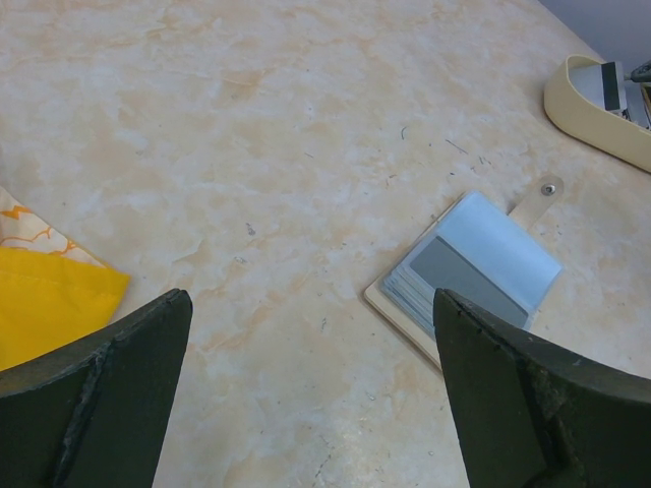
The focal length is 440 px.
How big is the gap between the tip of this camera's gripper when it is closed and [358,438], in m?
0.138

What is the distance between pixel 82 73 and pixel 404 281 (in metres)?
0.290

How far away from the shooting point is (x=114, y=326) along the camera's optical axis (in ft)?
0.351

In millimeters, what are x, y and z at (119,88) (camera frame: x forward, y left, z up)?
(336, 161, 121)

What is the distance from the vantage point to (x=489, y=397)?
0.102 meters

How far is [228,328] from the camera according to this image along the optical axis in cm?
26.1

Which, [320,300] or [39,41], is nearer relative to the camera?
[320,300]

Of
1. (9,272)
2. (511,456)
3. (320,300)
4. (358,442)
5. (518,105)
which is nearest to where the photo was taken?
(511,456)

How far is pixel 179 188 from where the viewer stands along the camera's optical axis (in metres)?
0.304

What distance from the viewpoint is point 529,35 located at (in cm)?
60.1

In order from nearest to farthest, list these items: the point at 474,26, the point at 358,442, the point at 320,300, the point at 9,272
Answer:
the point at 9,272 < the point at 358,442 < the point at 320,300 < the point at 474,26

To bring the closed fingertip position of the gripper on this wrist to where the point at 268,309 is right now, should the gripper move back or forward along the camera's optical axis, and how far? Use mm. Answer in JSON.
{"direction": "forward", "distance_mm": 126}

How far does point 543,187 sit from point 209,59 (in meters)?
0.311

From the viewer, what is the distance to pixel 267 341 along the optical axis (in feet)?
0.866

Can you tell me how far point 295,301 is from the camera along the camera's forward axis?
0.284 metres

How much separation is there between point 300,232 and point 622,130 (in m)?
0.371

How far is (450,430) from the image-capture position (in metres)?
0.269

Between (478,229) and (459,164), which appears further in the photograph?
(459,164)

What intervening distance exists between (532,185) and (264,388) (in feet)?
1.054

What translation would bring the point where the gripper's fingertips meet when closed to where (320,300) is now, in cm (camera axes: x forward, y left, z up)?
(14.1, -0.2, -1.8)

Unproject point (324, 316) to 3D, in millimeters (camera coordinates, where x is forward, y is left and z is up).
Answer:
(285, 1, -47)

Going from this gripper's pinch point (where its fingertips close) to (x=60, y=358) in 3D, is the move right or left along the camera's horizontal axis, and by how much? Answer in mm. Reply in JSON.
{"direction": "left", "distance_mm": 49}

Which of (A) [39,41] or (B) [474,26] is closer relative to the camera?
(A) [39,41]

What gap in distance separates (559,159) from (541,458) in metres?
0.451

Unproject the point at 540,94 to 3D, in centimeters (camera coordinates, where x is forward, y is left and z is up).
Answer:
(52.1, -25.2, 17.6)

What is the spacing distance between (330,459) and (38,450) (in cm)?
19.9

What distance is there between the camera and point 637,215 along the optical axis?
0.447 metres
